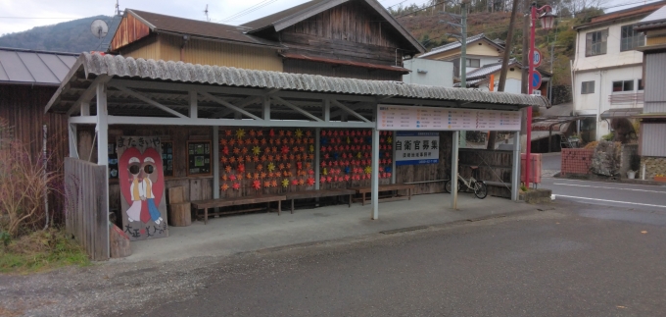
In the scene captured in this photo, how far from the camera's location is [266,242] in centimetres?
759

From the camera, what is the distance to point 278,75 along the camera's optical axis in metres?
7.12

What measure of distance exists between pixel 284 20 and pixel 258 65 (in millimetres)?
1650

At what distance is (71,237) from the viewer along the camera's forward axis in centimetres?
740

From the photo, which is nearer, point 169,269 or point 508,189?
point 169,269

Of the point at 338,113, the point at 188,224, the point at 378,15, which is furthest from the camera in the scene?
the point at 378,15

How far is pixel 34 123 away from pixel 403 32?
12227 millimetres

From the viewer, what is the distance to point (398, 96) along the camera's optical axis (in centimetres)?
902

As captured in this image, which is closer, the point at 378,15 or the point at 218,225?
the point at 218,225

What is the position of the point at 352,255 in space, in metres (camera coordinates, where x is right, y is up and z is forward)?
(0.31, -1.57, 6.99)

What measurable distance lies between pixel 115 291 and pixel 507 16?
74248 millimetres

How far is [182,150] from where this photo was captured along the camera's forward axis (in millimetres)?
9109

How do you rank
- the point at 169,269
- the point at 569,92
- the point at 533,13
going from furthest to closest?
the point at 569,92, the point at 533,13, the point at 169,269

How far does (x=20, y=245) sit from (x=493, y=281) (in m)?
6.93

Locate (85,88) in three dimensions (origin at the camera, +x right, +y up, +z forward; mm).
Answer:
(-3875, 1090, 6746)

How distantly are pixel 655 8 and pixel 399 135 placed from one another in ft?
81.8

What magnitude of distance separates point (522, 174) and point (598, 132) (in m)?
21.0

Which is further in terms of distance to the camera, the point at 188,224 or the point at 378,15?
the point at 378,15

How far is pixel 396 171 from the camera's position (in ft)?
41.2

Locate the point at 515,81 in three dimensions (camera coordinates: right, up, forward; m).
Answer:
(15.47, 6.47, 36.47)

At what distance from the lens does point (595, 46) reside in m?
30.0

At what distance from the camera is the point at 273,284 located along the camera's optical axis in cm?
554

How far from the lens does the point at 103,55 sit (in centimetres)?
571
